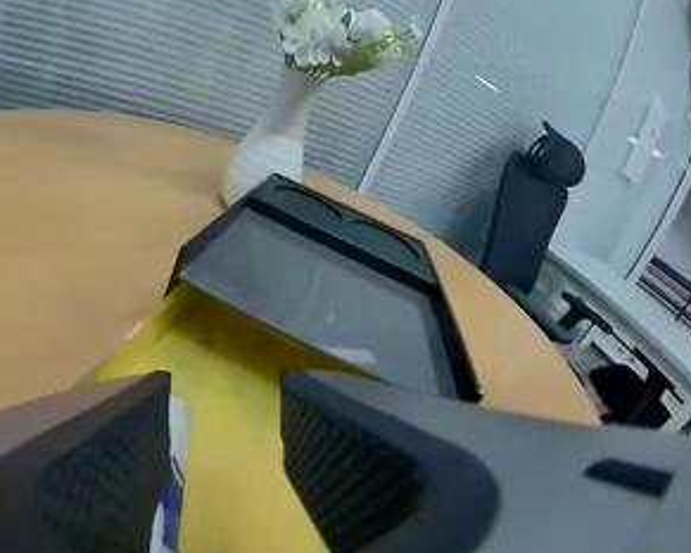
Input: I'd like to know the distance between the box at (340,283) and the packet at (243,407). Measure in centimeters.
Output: Approx. 12.5cm
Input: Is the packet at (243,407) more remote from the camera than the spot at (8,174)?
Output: No
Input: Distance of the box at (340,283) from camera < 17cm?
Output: No
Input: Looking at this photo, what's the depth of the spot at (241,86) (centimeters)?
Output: Approx. 77.6cm
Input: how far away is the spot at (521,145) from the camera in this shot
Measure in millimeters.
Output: Approx. 1366mm
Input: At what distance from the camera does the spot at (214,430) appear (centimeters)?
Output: Approx. 19.3cm
